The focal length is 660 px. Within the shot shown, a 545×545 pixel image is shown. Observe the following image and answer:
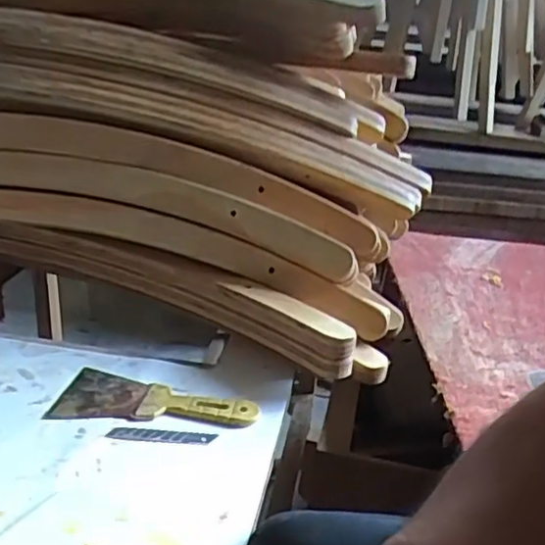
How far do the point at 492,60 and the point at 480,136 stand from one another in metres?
0.26

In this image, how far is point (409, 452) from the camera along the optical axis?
1.17 meters

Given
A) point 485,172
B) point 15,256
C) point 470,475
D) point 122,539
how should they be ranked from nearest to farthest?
1. point 470,475
2. point 122,539
3. point 15,256
4. point 485,172

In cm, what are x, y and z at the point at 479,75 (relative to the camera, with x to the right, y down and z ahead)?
(71.8, -67.0, 236.9)

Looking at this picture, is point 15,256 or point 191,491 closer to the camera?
point 191,491

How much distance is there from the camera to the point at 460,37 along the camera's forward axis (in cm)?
238.7

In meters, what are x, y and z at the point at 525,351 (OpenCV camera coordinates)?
(0.404, 0.126, 1.030)

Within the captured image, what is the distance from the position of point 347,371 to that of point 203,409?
15.8cm

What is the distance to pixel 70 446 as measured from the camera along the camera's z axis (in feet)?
1.92

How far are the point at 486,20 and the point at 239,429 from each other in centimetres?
202.4

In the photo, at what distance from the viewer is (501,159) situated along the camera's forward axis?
236.2cm

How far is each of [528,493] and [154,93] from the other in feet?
2.22

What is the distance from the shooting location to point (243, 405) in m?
0.65

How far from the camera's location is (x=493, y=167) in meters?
2.33

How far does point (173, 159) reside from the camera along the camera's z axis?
2.597ft

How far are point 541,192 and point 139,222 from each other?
187.3cm

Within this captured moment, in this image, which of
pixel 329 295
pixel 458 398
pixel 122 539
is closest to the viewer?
pixel 122 539

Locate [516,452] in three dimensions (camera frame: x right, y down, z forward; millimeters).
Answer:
(124, 91, 323)

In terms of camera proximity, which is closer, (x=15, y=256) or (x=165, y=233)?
(x=165, y=233)

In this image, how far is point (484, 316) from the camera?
44.64 inches

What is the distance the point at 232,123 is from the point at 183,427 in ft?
1.25

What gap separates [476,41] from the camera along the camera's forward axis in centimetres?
233.0

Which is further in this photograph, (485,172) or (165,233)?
(485,172)
